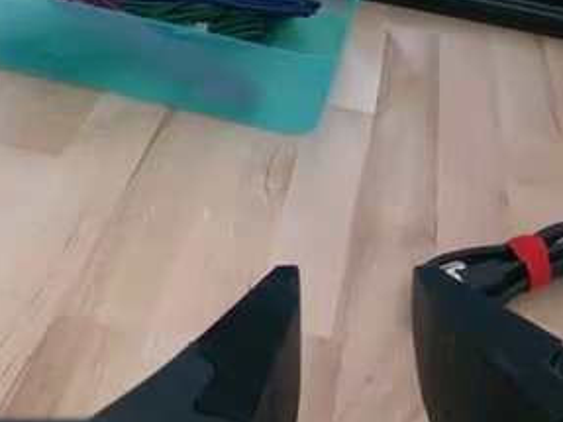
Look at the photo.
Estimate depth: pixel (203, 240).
It's about 35 centimetres away.
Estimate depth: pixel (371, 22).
It's about 53 centimetres away.
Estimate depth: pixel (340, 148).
It's about 42 centimetres away.
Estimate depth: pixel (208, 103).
It's about 42 centimetres away.
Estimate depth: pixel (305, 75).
It's about 38 centimetres away.
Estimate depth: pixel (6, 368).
It's about 29 centimetres away.
